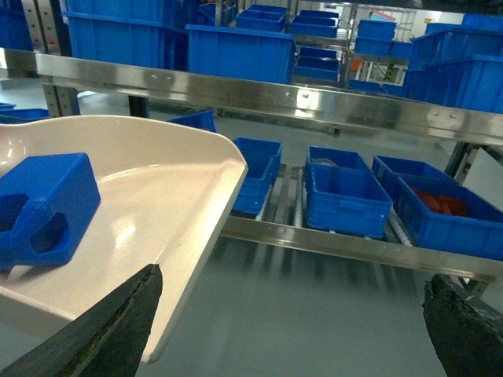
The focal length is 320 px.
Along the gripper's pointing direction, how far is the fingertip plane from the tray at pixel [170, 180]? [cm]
Estimated 19.4 cm.
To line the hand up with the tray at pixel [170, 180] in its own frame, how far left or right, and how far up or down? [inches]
Move the gripper 3.8 in to the left and 2.8 in down.
